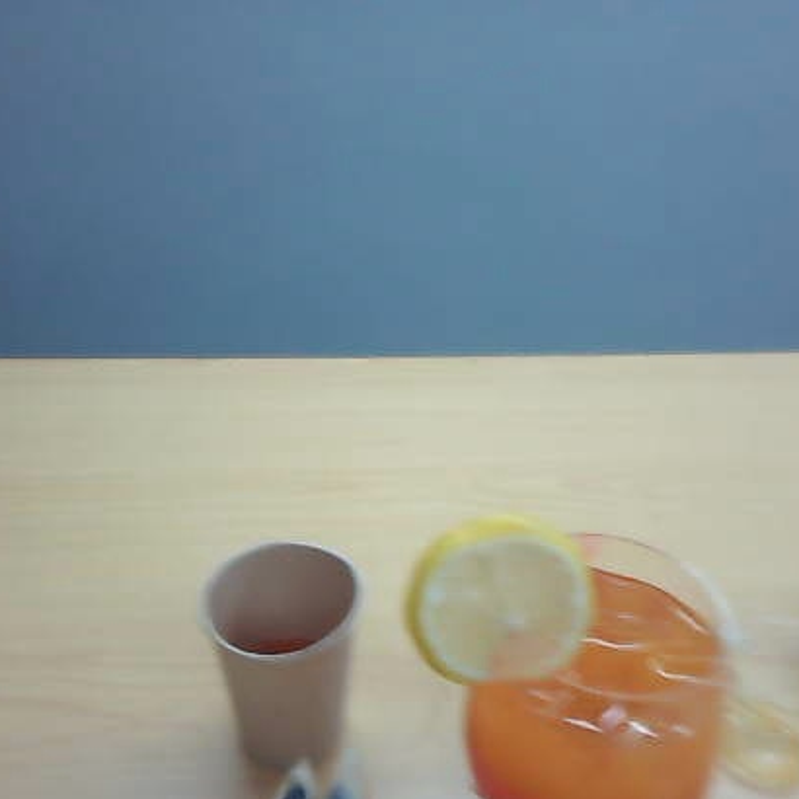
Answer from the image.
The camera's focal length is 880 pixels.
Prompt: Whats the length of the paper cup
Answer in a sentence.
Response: I'd put the paper cup at 10.8 cm.

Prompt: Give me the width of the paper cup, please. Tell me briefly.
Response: Best guess: 6.3 cm.

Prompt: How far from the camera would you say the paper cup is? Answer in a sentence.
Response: That's 43.8 cm.

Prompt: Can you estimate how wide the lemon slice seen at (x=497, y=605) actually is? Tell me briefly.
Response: Maybe 5.1 cm.

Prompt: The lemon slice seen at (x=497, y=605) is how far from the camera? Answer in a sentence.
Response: The camera is 24.2 cm from the lemon slice seen at (x=497, y=605).

